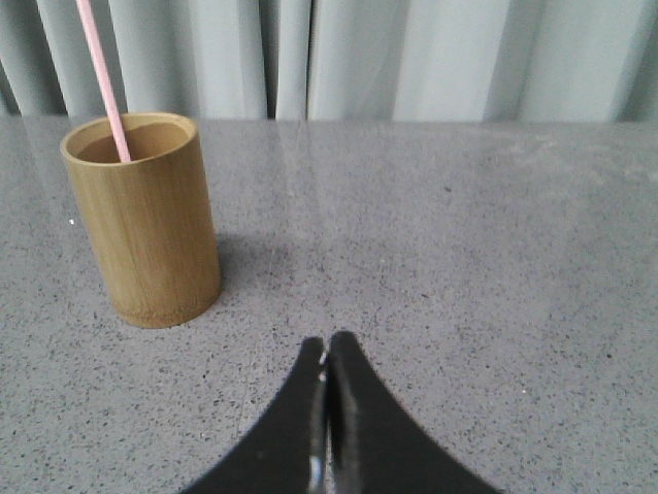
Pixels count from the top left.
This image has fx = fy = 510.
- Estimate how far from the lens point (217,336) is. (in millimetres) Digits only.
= 350
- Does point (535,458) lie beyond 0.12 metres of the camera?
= yes
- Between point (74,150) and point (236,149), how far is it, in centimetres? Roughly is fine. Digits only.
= 29
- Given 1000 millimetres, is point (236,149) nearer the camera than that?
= yes
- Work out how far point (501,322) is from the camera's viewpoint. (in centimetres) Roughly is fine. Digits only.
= 36
